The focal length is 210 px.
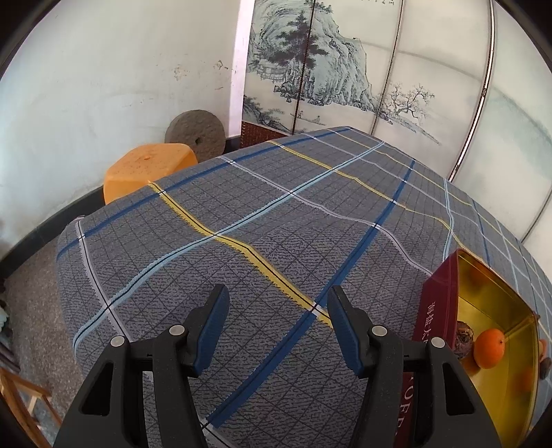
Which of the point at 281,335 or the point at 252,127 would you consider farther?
the point at 252,127

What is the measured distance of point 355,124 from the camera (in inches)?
39.07

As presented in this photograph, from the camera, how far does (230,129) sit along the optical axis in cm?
156.0

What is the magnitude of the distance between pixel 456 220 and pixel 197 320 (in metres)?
0.398

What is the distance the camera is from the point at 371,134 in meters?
0.968

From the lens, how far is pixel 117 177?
1.680 feet

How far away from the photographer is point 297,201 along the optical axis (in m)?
0.236

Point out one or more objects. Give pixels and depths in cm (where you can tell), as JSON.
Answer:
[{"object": "table", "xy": [262, 241], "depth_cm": 17.4}, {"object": "round millstone", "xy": [195, 132], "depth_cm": 125.5}, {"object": "dark brown fruit", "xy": [461, 336]}, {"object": "orange stool", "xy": [148, 167], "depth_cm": 56.4}, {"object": "gold-lined tin box", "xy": [483, 276]}, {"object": "painted landscape screen", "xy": [345, 79], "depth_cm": 87.6}]

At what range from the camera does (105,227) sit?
16.5cm

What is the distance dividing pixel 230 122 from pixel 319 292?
1.711 metres

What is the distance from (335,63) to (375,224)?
3.761ft

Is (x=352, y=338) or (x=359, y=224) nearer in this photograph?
(x=352, y=338)

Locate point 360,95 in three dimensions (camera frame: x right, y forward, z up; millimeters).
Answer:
(441, 883, 727)

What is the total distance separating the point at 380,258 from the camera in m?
0.178

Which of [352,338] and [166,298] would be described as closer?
[352,338]

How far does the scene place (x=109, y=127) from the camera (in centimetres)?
85.5

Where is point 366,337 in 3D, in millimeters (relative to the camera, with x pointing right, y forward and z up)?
(35, 71, -41)

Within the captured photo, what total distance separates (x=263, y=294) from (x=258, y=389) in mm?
66
